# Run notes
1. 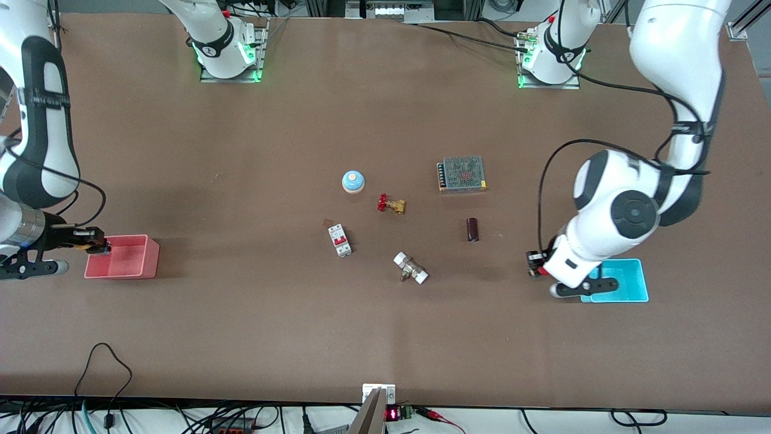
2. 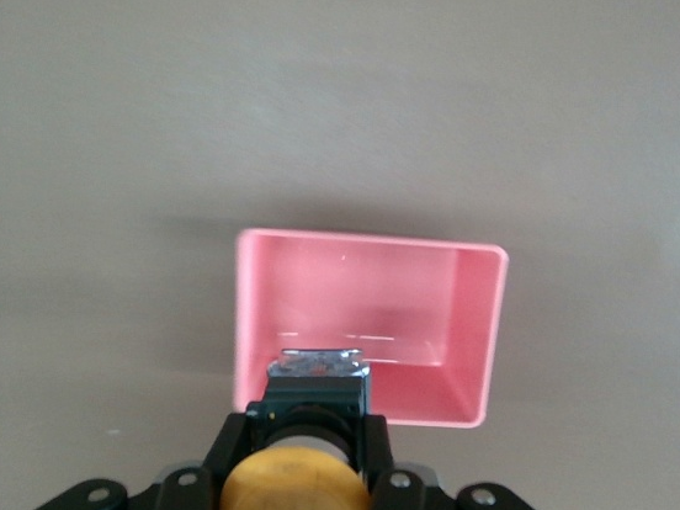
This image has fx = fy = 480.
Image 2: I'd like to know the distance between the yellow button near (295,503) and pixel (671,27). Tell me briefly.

Straight line: 360 mm.

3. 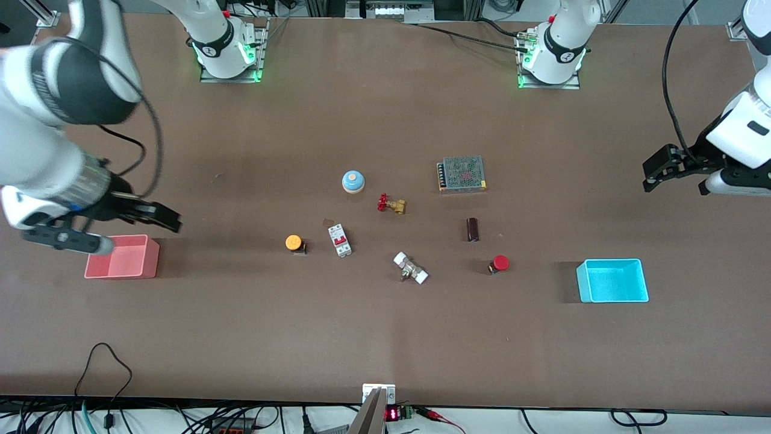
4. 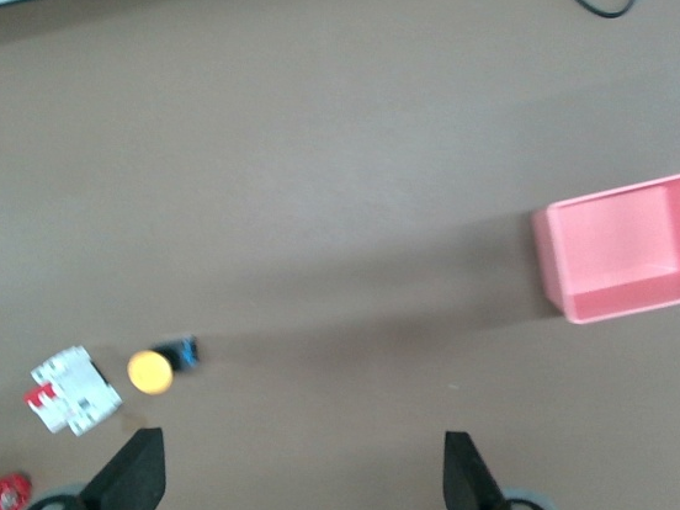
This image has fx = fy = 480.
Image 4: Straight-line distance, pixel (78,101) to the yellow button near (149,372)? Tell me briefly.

295 mm or so.

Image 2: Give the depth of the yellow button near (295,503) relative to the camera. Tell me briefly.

112 mm.

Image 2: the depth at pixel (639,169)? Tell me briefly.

Approximately 322 mm.

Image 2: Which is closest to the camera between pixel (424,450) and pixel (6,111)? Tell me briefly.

Pixel (6,111) is closer to the camera.

